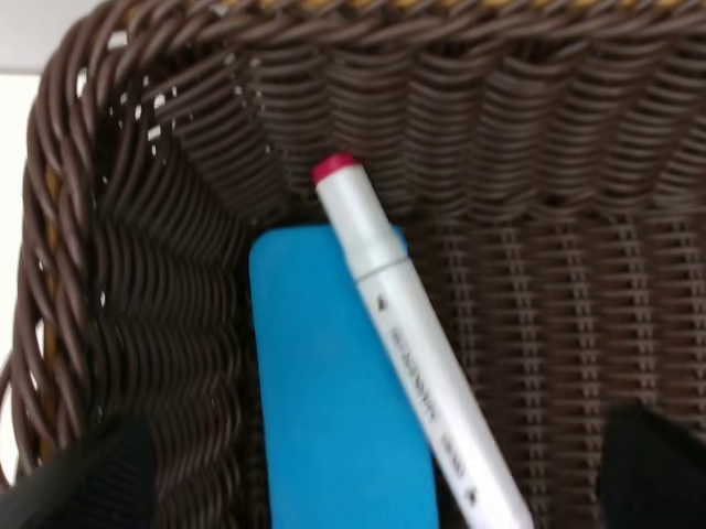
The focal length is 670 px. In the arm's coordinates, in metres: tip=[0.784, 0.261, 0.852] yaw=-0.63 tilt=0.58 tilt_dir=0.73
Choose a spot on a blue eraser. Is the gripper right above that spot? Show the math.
Blue eraser: at (320, 408)
Where the gripper would land: (320, 402)
Offset right in the picture ~ 0.000 m
Offset up in the picture ~ -0.002 m
Picture right, in the arm's axes = (cos(yaw), sin(yaw)) = (cos(-0.63), sin(-0.63)) = (0.808, -0.589)
Picture up, in the arm's axes = (-sin(yaw), cos(yaw)) = (0.589, 0.808)
Move = offset right * picture right + offset up * picture up = 0.000 * (0.808, -0.589) + (-0.002) * (0.589, 0.808) = (-0.001, -0.002) m
Target = tip + move = (0.784, 0.261) + (-0.001, -0.002) = (0.783, 0.259) m
Distance to move = sqrt((-0.001)**2 + (-0.002)**2) = 0.002 m
Lined up (within 0.02 m)? 0.002 < 0.02, so yes
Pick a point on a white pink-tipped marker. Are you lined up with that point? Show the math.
White pink-tipped marker: at (409, 343)
Where the gripper would land: (320, 402)
Offset right in the picture ~ 0.030 m
Offset up in the picture ~ 0.022 m
Picture right, in the arm's axes = (cos(yaw), sin(yaw)) = (cos(-0.63), sin(-0.63)) = (0.808, -0.589)
Picture up, in the arm's axes = (-sin(yaw), cos(yaw)) = (0.589, 0.808)
Move = offset right * picture right + offset up * picture up = 0.030 * (0.808, -0.589) + 0.022 * (0.589, 0.808) = (0.037, 0.000) m
Target = tip + move = (0.784, 0.261) + (0.037, 0.000) = (0.821, 0.261) m
Distance to move = sqrt(0.037**2 + 0.000**2) = 0.037 m
Lined up (within 0.02 m)? 0.037 >= 0.02, so no
